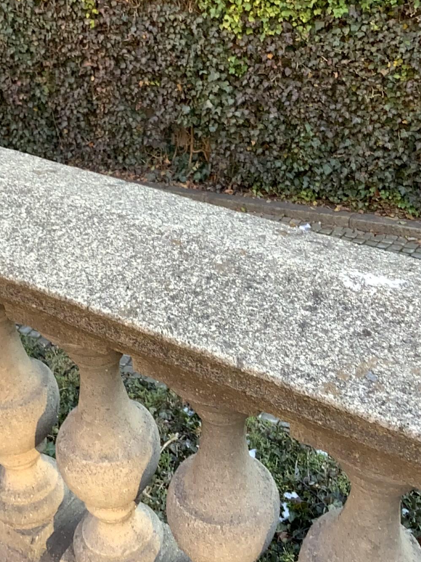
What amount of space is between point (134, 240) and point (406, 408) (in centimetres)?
44

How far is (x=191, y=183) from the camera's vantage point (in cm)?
120

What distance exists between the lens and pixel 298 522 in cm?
285

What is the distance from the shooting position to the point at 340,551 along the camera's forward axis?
1049 millimetres

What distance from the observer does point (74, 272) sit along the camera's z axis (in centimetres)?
90

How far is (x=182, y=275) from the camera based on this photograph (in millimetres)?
892

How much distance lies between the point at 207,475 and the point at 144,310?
0.42 m

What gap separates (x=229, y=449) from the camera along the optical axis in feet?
3.67

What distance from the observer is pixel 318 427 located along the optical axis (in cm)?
82

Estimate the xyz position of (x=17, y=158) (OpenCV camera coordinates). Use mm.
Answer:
(-350, -222, 1197)

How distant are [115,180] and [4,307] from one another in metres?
0.28

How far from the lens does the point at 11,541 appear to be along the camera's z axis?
60.7 inches

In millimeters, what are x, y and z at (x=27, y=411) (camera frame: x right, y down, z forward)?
(-373, 265, 1362)

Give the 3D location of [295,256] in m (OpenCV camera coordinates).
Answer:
(0.12, -0.03, 0.93)

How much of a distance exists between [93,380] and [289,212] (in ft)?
1.51

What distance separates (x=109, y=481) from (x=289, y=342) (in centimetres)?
62

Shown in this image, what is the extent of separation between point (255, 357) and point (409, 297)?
8.8 inches

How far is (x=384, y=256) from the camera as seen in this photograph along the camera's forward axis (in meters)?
0.95
